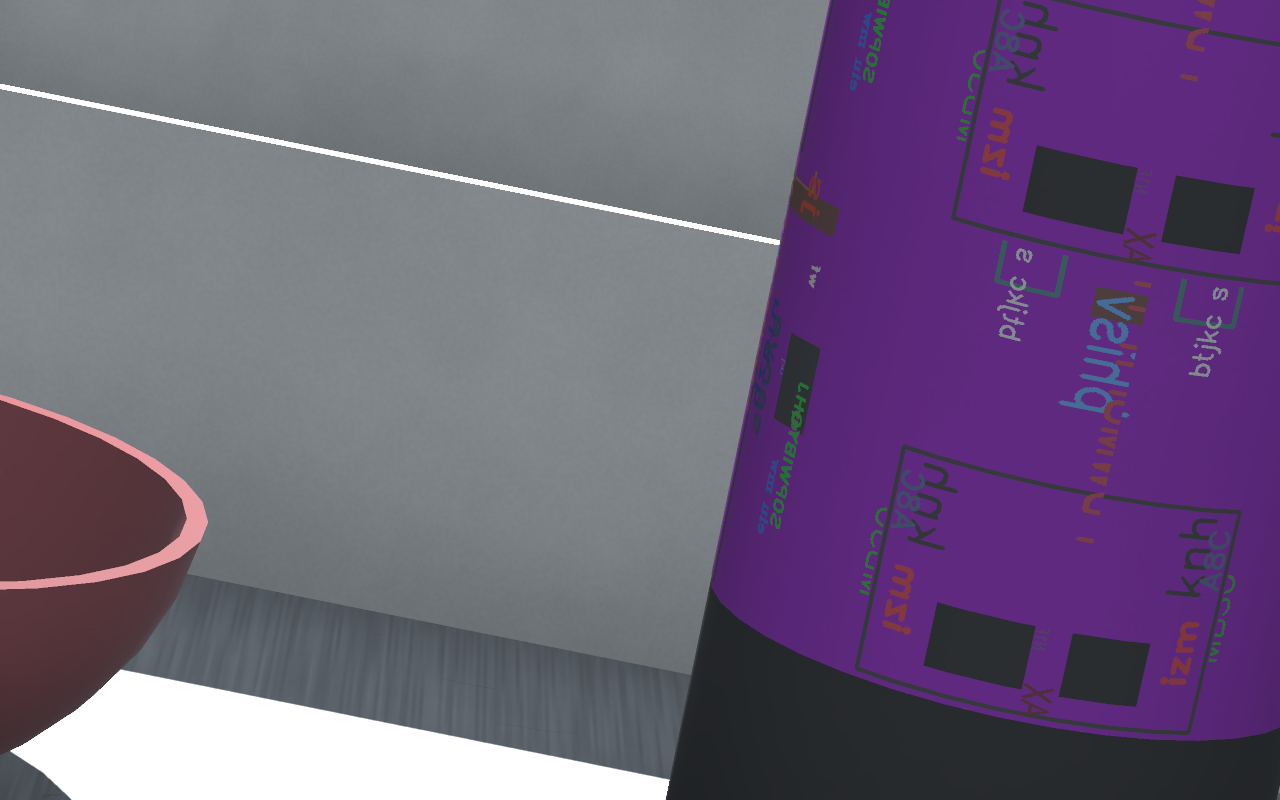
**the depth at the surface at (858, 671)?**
61.5 centimeters

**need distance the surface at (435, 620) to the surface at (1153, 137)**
20.0 centimeters

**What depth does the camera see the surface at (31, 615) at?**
57.4 centimeters

